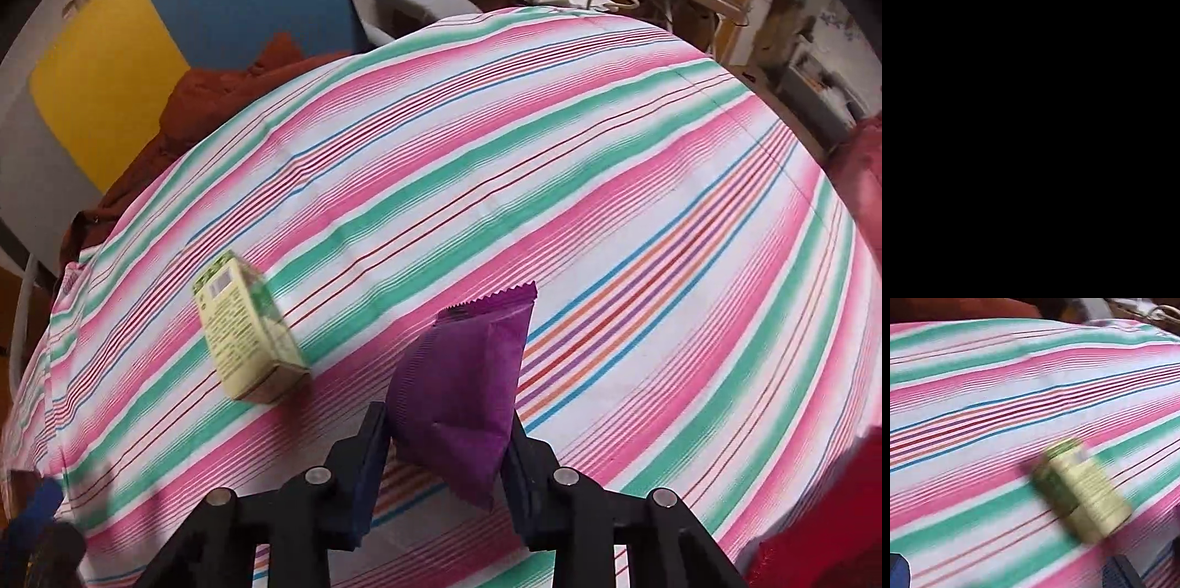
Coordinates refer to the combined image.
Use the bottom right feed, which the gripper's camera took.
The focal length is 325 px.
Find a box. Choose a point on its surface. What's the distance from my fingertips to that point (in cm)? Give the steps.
Where the fingertips would meet: at (1005, 553), depth ≈ 13.1 cm
Box: at (1081, 497), depth ≈ 20.1 cm
Ahead = object depth - fingertip depth = 20.1 - 13.1 = 7.0 cm
Right of the fingertips ≈ 4.8 cm
Down from the fingertips ≈ -1.7 cm
Total distance = √(ahead² + right² + down²) = √(7.0² + 4.8² + (-1.7)²) = 8.7 cm
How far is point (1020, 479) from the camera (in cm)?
22.8
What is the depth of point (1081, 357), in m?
0.330
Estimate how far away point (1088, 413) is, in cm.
28.8
